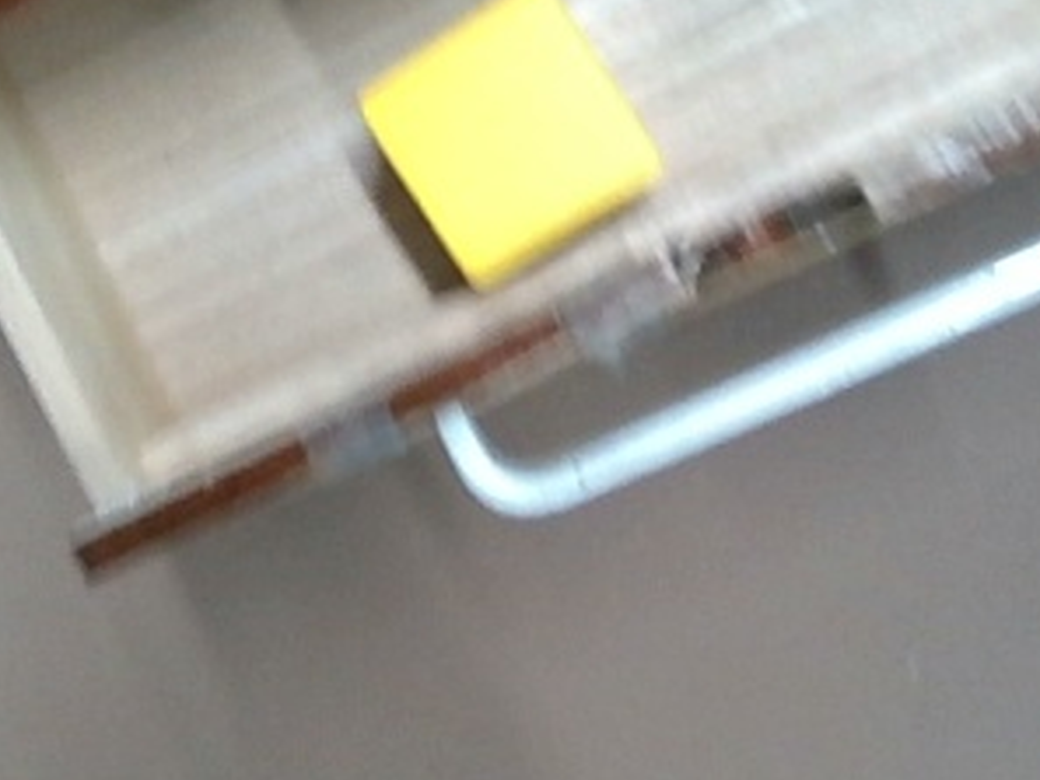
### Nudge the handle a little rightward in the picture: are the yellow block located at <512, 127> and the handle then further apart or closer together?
Further apart.

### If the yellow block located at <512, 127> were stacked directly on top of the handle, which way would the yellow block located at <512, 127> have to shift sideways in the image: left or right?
Right.

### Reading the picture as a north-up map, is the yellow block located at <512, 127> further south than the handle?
No.

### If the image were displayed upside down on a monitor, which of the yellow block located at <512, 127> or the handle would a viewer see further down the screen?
The yellow block.

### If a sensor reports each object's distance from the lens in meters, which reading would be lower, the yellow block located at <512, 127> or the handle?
The yellow block.

